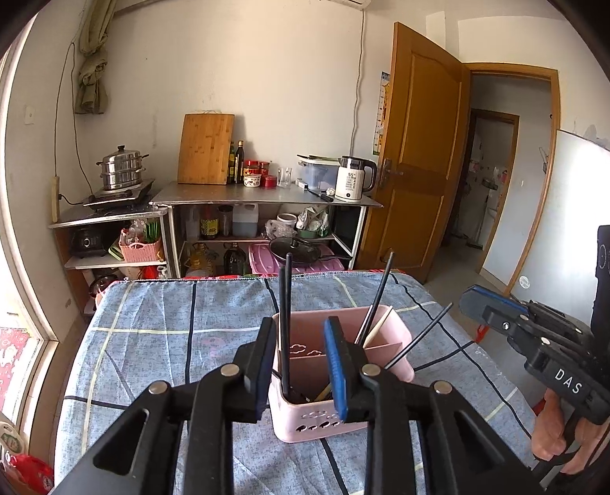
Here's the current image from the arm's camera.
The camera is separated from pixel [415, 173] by 141 cm.
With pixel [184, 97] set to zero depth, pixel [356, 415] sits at -105 cm.
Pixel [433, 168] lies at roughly 144 cm from the camera.
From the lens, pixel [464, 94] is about 122 cm away.
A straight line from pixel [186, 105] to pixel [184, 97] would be 5 cm long.
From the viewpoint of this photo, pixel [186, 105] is 113 cm away.
